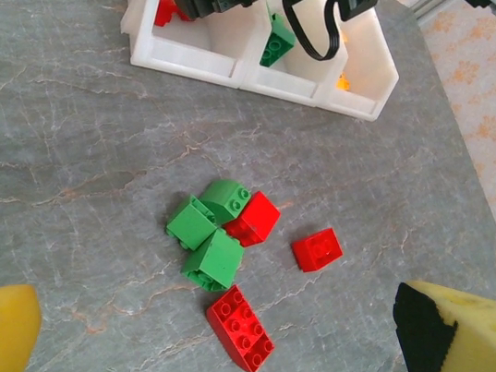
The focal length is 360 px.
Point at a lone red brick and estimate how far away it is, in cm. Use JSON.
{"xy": [316, 250], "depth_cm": 37.1}
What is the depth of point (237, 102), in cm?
41.9
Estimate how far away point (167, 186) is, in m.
0.330
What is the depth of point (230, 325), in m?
0.290
